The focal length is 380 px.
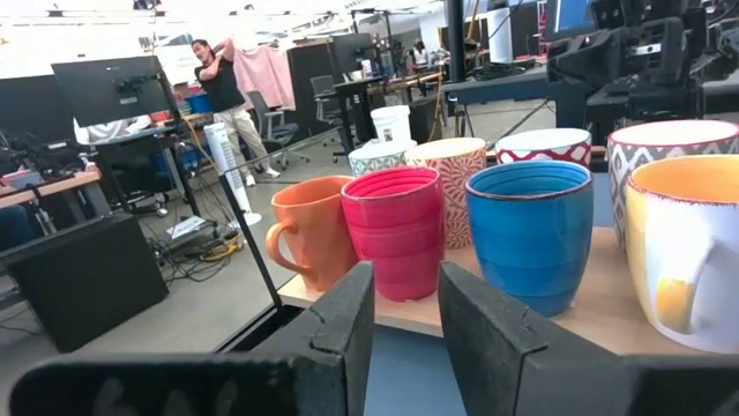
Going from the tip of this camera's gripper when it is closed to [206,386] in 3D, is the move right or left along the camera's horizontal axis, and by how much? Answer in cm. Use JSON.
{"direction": "left", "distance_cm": 2.6}

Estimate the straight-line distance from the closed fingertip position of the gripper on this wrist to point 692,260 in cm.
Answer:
17.4

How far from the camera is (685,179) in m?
0.242

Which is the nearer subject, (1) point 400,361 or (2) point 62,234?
(1) point 400,361

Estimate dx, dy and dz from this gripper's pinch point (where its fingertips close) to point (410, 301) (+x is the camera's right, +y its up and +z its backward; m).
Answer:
(0.023, -0.060, -0.221)

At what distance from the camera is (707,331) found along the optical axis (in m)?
0.211

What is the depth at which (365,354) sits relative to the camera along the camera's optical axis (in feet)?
0.280

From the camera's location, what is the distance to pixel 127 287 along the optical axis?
2251 millimetres

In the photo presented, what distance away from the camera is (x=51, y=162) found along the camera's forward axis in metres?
2.531

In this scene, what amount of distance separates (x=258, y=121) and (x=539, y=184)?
16.591 ft

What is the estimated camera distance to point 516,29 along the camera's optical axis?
4.381ft

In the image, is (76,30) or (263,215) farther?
(76,30)

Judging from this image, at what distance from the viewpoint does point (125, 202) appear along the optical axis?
2885mm

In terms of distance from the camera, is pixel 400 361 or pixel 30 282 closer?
pixel 400 361

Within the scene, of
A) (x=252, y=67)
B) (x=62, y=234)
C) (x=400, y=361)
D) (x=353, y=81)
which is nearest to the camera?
(x=400, y=361)

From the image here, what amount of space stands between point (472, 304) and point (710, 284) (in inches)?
7.80

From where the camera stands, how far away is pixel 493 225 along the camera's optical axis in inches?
9.89

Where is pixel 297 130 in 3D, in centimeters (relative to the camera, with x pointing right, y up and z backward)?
(-96.3, 104.2, -476.8)

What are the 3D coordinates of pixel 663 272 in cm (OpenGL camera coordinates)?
(15.8, -3.3, -20.1)

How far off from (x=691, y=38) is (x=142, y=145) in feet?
11.132

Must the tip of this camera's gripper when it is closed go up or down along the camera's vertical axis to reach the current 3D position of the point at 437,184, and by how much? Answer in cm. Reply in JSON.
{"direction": "up", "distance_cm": 4.1}

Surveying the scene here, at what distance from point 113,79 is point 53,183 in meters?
0.891

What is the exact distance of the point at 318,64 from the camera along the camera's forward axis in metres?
4.699

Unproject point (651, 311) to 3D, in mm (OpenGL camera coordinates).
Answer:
(177, -63, -234)

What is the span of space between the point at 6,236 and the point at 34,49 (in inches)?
121.41

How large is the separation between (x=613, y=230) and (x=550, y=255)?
0.609ft

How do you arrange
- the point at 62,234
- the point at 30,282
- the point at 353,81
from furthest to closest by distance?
1. the point at 353,81
2. the point at 62,234
3. the point at 30,282
